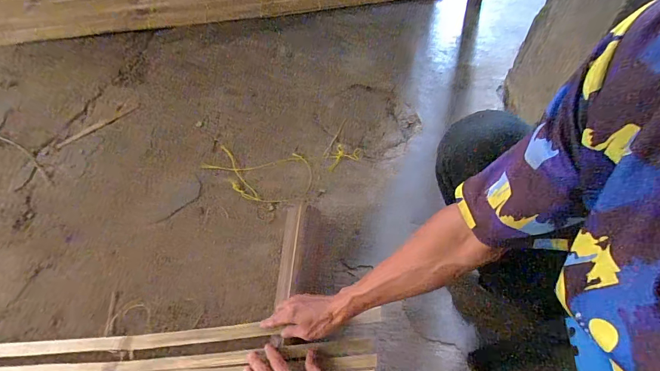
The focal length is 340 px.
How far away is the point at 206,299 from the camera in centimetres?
63.3

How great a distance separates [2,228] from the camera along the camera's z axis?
0.729 metres

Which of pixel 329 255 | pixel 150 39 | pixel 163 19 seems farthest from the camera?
pixel 163 19

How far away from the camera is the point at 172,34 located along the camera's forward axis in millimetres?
980

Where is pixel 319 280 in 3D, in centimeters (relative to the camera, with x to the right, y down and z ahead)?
(-2.0, 17.7, 63.7)

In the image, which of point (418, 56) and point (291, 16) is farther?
point (291, 16)

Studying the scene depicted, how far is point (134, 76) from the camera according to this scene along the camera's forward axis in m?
0.971

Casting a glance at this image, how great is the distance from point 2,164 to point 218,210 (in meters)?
0.564

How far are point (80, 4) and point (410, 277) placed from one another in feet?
4.284

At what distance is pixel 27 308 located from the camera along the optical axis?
2.123 feet

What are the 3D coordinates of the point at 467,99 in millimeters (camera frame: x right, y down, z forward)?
(340, -211, 848)

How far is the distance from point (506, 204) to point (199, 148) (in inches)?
28.34

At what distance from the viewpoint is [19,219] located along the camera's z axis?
0.740 meters

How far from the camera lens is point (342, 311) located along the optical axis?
1.509ft

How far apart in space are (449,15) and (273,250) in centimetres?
91.5

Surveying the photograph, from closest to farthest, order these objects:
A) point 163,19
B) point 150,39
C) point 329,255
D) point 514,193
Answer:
point 514,193
point 329,255
point 150,39
point 163,19

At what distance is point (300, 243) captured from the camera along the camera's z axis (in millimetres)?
682

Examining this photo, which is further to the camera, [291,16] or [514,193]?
[291,16]

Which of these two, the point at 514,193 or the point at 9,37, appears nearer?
the point at 514,193

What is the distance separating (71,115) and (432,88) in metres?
0.932

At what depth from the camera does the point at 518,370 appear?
0.531m

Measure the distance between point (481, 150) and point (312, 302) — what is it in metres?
0.301

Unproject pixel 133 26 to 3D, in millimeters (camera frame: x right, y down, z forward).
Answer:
(-652, -528, 1134)
